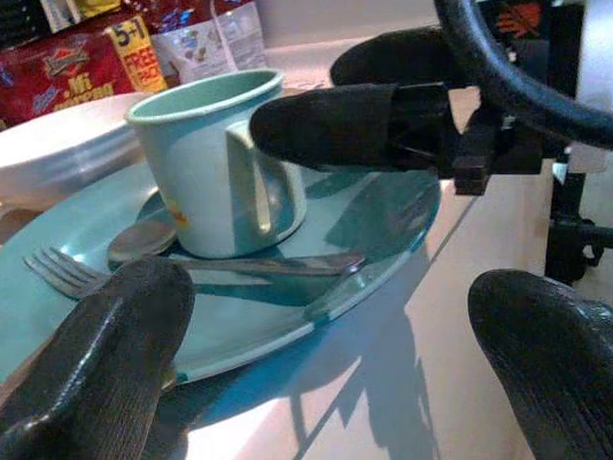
Q: What's the camera-distance offset of the point at (266, 173) beyond the point at (325, 358)? (in mm) Roughly is fine. Digits only.
A: 35
Q: Q: distance between the point at (164, 85) and the point at (266, 173)? (in mm) Roughly is fine. Digits only.
A: 369
Q: From where the camera is, is the point at (374, 185) the more distant one compared to the point at (264, 122)? (Y/N)
A: Y
Q: Is the point at (67, 87) nearer the camera than the point at (164, 85), or is it the reverse?
A: point at (67, 87)
Q: What depth would a depth sensor at the camera report for the point at (183, 60)? (in mm) Roughly is fine. Digits only.
A: 538
Q: Based on this photo, what's the distance between the point at (183, 60) and the point at (264, 122)? (in mm) Roughly is fine. Digits only.
A: 404
Q: Checking: how far is the point at (374, 185) from the point at (67, 87)? (in mm) Roughly is fine. Digits only.
A: 350
